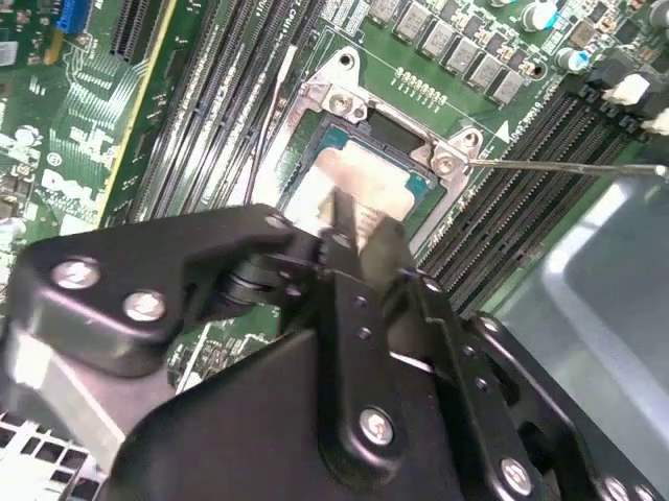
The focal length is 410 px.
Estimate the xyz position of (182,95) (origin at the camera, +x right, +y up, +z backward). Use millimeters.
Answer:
(-55, 56, -150)

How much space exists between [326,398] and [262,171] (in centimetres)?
11.5

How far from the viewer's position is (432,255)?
18.4cm

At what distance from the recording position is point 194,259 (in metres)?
0.08

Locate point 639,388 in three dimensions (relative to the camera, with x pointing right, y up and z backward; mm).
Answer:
(97, -45, -130)

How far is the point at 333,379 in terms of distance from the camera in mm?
68

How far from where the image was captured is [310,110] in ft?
0.51

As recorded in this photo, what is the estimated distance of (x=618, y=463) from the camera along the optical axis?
84mm

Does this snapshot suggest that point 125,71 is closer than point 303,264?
No

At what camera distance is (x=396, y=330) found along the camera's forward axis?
0.374ft

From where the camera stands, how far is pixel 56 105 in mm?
153

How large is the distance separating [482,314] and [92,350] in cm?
10.0

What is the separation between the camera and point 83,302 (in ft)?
0.20

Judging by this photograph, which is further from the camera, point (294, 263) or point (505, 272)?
point (505, 272)

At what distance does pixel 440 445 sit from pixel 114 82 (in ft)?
0.52

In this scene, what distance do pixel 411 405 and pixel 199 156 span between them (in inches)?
4.93

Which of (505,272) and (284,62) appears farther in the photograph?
(505,272)

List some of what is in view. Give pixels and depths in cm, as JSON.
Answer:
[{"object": "cpu", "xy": [361, 172], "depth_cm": 16.0}, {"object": "thin lever", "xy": [566, 166], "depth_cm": 11.6}]
